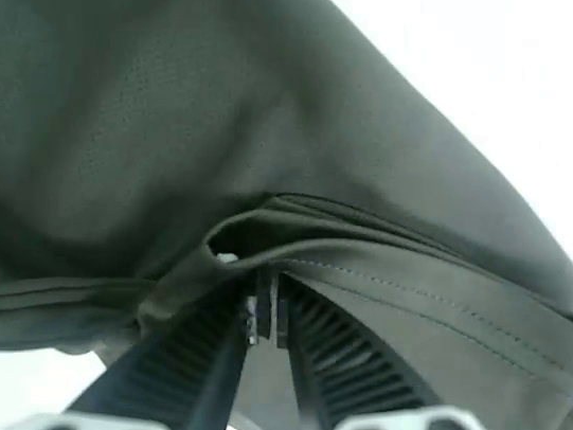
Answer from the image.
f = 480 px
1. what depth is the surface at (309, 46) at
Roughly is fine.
Roughly 124mm from the viewpoint.
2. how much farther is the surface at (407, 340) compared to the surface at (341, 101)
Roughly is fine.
The surface at (407, 340) is farther by 22mm.
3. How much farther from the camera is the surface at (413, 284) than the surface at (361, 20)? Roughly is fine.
The surface at (413, 284) is 20mm farther back.
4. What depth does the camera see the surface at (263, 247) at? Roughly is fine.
Roughly 140mm.
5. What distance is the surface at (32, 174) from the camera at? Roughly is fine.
Approximately 136mm.
